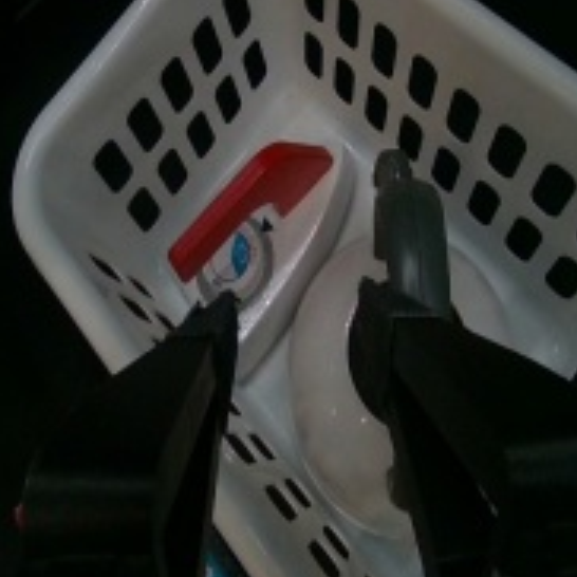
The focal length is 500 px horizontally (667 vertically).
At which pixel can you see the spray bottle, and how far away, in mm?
(255, 217), 280 mm

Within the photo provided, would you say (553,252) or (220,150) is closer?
(553,252)

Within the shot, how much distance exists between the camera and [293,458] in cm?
28.8

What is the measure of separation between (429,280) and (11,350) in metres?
0.28

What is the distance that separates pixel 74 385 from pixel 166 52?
0.17 meters

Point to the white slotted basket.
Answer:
(470, 131)

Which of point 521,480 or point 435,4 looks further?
point 435,4

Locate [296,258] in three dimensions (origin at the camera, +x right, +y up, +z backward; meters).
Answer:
(0.004, 0.013, -0.285)

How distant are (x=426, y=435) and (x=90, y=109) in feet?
0.65

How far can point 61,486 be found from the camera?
7.1 centimetres

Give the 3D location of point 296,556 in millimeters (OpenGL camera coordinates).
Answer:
(3, -74, -188)

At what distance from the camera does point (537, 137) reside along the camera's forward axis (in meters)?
0.22

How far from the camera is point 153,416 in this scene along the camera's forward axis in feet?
0.28

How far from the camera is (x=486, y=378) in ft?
0.29

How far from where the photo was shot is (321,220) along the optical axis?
28.9cm

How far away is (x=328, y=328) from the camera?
23.3cm

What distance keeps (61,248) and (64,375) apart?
119 mm

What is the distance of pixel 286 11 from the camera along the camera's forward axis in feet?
0.96
